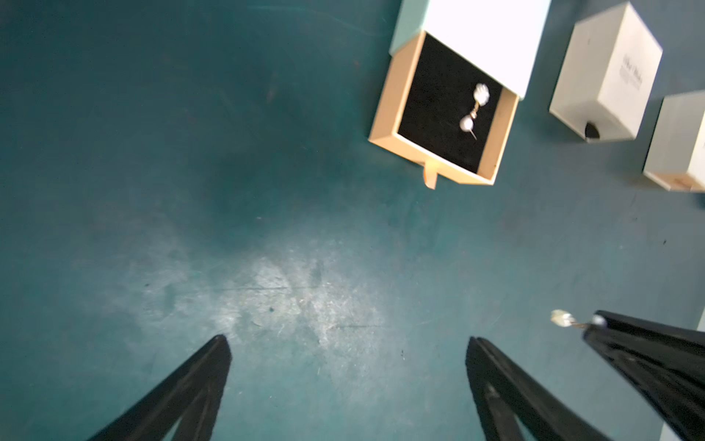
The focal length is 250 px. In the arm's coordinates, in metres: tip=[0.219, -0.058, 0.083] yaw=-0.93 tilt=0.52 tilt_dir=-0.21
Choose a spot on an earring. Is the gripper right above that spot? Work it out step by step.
Earring: at (481, 94)
Where the gripper would land: (306, 281)
Offset right in the picture: about 0.120 m
Offset up in the picture: about 0.116 m
Picture right, in the arm's axes = (cos(yaw), sin(yaw)) = (cos(-0.93), sin(-0.93)) = (0.598, -0.802)
Picture up, in the arm's axes = (-sin(yaw), cos(yaw)) = (0.802, 0.598)
Move = offset right * picture right + offset up * picture up = 0.120 * (0.598, -0.802) + 0.116 * (0.802, 0.598) = (0.165, -0.027) m
Goal = tip + move = (0.219, -0.058) + (0.165, -0.027) = (0.384, -0.085) m
Distance to move = sqrt(0.165^2 + (-0.027)^2) = 0.167 m
Lined up (within 0.02 m)? 0.167 >= 0.02, so no
